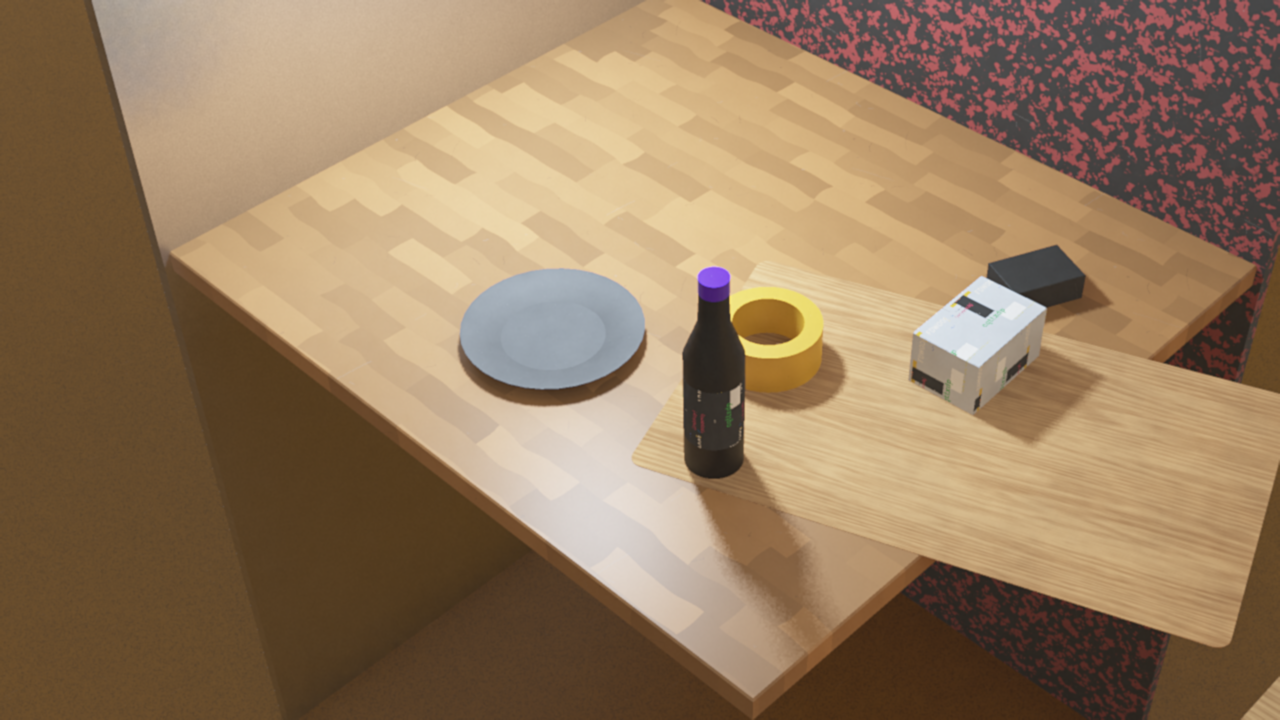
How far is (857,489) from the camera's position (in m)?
1.661

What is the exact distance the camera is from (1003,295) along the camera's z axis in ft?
5.811

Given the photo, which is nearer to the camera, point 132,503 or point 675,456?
point 675,456

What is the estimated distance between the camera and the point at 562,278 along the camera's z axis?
6.227 feet

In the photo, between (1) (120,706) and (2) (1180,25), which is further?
(1) (120,706)

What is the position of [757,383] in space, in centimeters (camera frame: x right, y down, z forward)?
(12.1, 2.4, 176.1)

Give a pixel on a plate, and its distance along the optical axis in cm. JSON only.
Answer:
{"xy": [552, 328], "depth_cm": 184.9}

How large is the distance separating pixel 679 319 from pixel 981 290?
1.065 feet

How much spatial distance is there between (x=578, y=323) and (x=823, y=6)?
2.031ft

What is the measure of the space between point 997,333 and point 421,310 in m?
0.624

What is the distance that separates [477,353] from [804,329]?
13.60 inches

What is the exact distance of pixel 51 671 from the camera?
104.60 inches

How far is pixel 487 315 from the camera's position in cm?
185.7

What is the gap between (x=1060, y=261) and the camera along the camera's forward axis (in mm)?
1864

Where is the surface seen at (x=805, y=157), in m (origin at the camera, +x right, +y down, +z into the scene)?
(0.202, -0.247, 2.082)

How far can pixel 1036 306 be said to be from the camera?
175.6 centimetres

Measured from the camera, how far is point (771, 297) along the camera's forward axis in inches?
71.19
